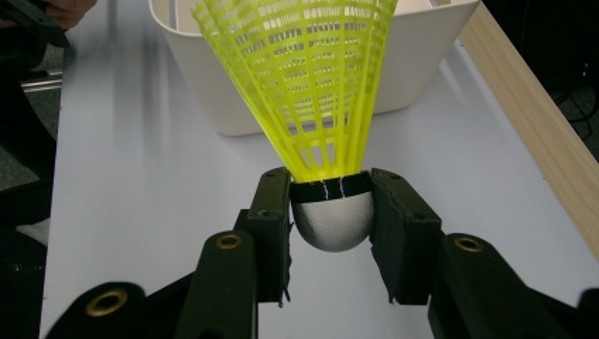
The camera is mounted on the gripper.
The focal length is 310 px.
What is the depth value of the surface at <315, 284>? Answer: 27.5 centimeters
Not the pixel distance, the real one: how far is the surface at <335, 188> from the surface at <541, 34>? Answer: 151.5 centimeters
Measured from the camera, is the surface at <541, 34> farther than the surface at <335, 188>? Answer: yes
